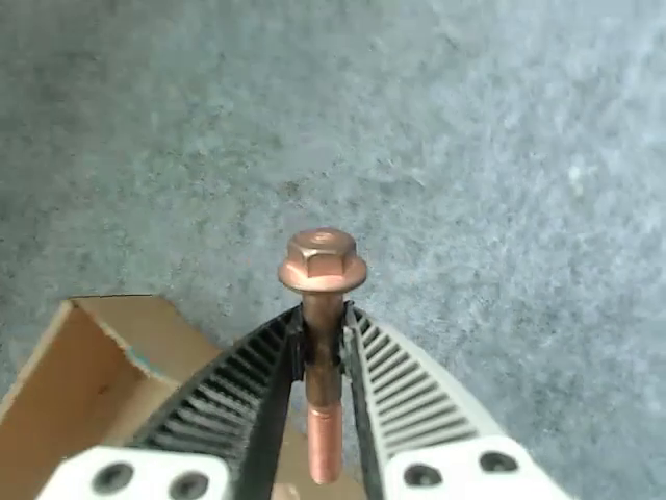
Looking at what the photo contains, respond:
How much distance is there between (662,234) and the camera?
6.36 inches

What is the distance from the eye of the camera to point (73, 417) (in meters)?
0.221

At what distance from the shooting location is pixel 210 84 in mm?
215

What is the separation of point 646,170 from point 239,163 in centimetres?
15.8

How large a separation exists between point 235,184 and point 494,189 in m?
0.110

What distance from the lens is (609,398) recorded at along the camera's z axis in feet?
0.545

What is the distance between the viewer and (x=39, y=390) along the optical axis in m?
0.187

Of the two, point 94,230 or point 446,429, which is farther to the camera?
point 94,230

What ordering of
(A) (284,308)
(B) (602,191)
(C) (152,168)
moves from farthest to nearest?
(C) (152,168), (A) (284,308), (B) (602,191)

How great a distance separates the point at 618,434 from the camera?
16.5cm

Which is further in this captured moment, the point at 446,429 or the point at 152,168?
the point at 152,168

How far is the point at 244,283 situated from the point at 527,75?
0.141 m

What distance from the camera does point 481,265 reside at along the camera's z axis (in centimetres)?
17.9

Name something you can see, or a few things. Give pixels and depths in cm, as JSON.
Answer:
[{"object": "copper bolt", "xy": [323, 273], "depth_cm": 10.6}, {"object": "cardboard box", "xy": [91, 380], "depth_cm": 21.4}]

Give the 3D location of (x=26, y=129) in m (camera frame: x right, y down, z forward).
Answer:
(-0.160, -0.063, 0.246)

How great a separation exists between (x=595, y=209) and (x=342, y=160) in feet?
0.317

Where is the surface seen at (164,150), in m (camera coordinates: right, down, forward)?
(-0.079, -0.047, 0.222)

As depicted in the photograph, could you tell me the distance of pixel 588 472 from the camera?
6.59 inches
